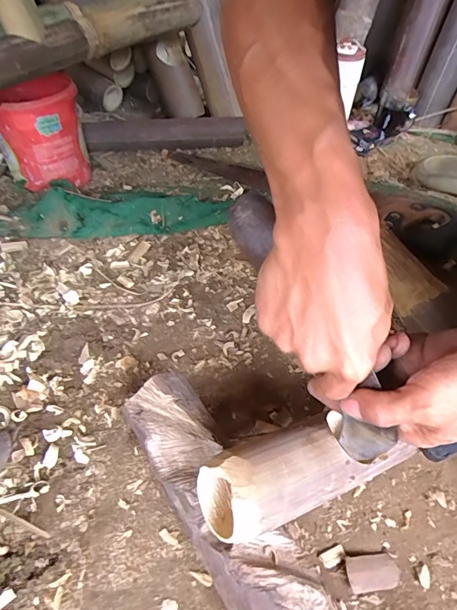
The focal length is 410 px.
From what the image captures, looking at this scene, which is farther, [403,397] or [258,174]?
[258,174]

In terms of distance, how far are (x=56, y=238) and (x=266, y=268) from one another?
441 millimetres

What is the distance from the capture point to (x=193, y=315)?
52.6 cm

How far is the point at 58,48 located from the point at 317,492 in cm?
63.4

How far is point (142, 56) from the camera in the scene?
84.3 cm

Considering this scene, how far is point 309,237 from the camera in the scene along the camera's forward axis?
0.236 metres

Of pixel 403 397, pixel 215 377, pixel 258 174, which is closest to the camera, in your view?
pixel 403 397

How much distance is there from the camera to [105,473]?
0.393m

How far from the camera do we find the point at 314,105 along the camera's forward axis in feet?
0.802

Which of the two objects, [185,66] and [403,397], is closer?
[403,397]

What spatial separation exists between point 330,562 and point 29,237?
54.8 centimetres

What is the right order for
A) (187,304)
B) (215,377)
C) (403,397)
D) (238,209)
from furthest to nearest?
(187,304) > (215,377) > (238,209) > (403,397)

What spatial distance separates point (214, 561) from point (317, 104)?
329 mm

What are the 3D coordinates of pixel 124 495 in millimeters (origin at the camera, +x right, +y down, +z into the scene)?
(-96, 176, 382)

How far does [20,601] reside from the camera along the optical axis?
327mm

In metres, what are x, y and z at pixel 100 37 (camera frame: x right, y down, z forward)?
(-0.194, -0.404, 0.597)

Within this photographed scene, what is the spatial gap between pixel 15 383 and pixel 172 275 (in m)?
0.241

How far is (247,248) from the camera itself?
290mm

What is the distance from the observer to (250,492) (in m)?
0.286

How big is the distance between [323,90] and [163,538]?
0.370m

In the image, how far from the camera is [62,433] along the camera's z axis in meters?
0.414

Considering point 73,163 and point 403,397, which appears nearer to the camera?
point 403,397

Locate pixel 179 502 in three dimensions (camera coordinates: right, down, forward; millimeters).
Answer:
(-41, 162, 340)
